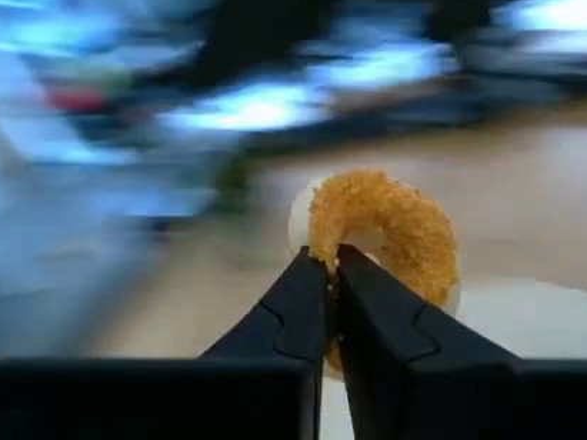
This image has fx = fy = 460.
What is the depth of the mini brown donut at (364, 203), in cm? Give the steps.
Actual size ≈ 3.7 cm
Edge pixels: (310, 211), (455, 250)
Size in pixels = sqrt((455 - 310)^2 + (250 - 211)^2) = 150 px
Distance = focal length * actual size / size in pixels = 460 * 3.7 / 150 = 11.3 cm
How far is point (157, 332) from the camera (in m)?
0.450
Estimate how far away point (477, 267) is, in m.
0.345
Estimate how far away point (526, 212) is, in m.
0.368
